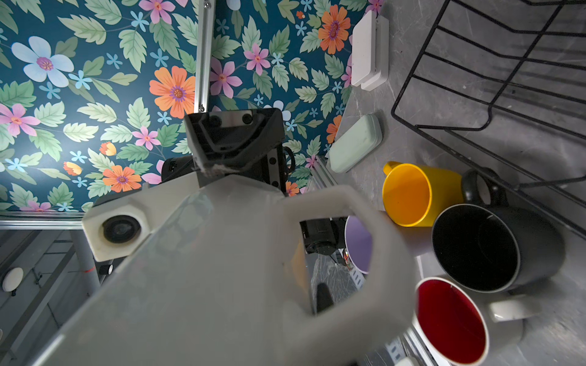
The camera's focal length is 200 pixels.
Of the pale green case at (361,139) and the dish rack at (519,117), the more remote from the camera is the pale green case.
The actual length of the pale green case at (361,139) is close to 16.4 centimetres.
